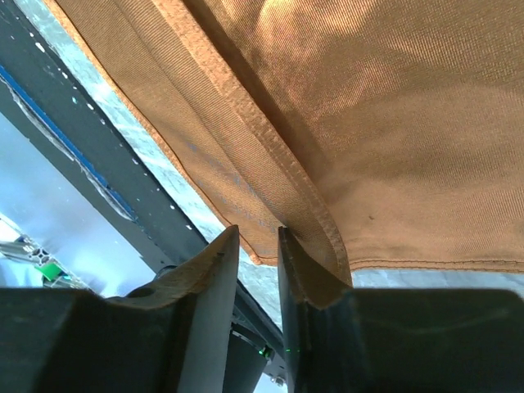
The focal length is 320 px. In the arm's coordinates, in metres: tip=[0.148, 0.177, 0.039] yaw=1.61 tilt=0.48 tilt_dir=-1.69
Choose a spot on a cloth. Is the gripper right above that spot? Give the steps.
Cloth: at (352, 123)
Going straight down, the gripper lands at: (283, 195)
Error right in the picture ~ 0.028 m
Error up in the picture ~ 0.052 m
Picture right, in the arm's axes = (cos(yaw), sin(yaw)) = (cos(1.61), sin(1.61)) = (-0.039, 0.999)
Picture up, in the arm's axes = (-sin(yaw), cos(yaw)) = (-0.999, -0.039)
Move = error right * picture right + error up * picture up = 0.028 * (-0.039, 0.999) + 0.052 * (-0.999, -0.039) = (-0.053, 0.026) m
Target = tip + move = (0.148, 0.177) + (-0.053, 0.026) = (0.095, 0.203) m
Distance to move = sqrt((-0.053)**2 + 0.026**2) = 0.059 m
Lined up (within 0.02 m)? 0.059 >= 0.02, so no
